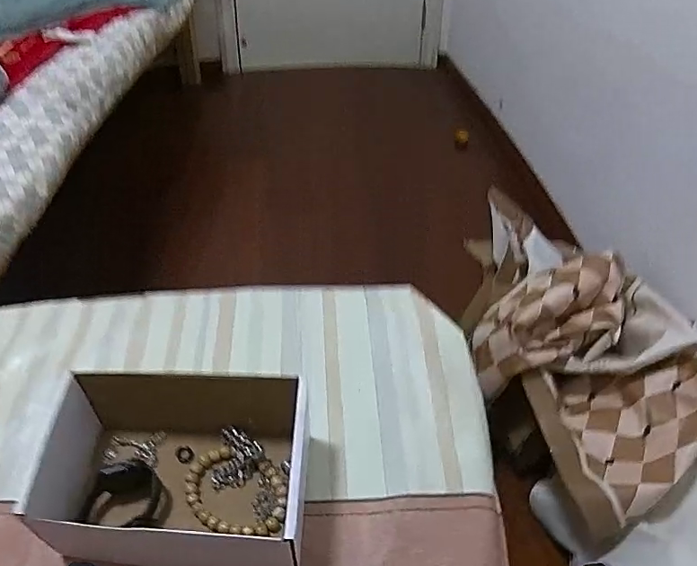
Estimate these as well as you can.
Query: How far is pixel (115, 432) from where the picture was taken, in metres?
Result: 0.41
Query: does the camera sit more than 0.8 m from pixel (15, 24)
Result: Yes.
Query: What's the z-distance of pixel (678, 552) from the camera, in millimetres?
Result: 568
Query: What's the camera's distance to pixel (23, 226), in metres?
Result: 0.73
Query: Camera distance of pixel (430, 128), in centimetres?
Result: 188
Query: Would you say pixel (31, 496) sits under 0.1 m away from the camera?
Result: No.
